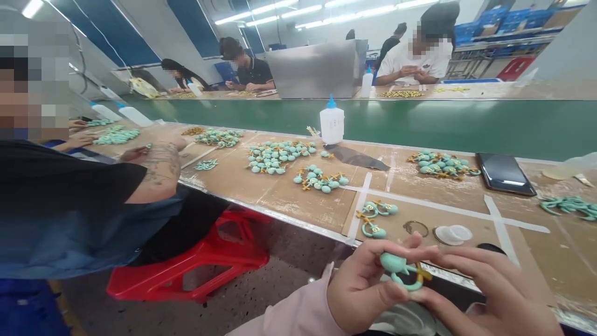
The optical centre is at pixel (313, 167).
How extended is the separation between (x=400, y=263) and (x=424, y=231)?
0.193 metres

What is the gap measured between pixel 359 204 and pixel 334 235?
0.340 feet

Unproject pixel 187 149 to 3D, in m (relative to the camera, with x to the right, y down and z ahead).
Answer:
(-0.586, -0.110, 0.686)

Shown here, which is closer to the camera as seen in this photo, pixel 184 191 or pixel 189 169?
pixel 184 191

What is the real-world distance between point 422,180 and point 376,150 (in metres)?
0.178

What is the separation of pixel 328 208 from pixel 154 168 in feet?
1.426

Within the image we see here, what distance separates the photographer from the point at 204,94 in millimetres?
1817

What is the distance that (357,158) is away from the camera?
48.0cm

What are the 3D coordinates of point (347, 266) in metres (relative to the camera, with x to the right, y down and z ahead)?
(0.039, 0.153, 0.172)

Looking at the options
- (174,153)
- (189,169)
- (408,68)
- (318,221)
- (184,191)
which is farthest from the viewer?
(408,68)

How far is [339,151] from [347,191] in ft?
0.689

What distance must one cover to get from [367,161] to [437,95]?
863 mm

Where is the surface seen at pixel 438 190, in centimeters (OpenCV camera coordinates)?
(30.2, 7.5, 35.7)

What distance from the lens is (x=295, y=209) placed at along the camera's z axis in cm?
36.1

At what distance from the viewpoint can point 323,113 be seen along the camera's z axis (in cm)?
47.6

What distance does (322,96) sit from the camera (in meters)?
1.061

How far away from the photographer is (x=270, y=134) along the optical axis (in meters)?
0.694

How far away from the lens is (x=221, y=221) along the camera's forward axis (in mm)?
912

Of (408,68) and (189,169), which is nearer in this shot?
(189,169)

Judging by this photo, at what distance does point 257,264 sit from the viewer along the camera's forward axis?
84.6cm

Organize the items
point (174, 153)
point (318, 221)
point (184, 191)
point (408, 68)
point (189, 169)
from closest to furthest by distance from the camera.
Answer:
point (318, 221) < point (174, 153) < point (184, 191) < point (189, 169) < point (408, 68)

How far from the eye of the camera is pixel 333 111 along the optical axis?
470mm

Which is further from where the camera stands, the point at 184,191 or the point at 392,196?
the point at 184,191
